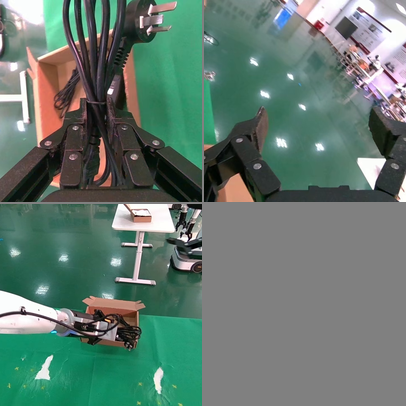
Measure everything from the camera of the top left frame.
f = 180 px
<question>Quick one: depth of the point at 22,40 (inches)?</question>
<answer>69.1</answer>
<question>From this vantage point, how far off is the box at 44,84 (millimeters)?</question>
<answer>373</answer>
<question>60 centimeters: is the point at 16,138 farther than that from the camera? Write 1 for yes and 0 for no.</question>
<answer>1</answer>
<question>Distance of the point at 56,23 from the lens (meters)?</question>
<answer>0.387</answer>
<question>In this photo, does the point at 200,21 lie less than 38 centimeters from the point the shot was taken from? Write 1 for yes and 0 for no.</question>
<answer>1</answer>
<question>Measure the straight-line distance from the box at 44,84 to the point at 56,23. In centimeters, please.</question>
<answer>13.4</answer>
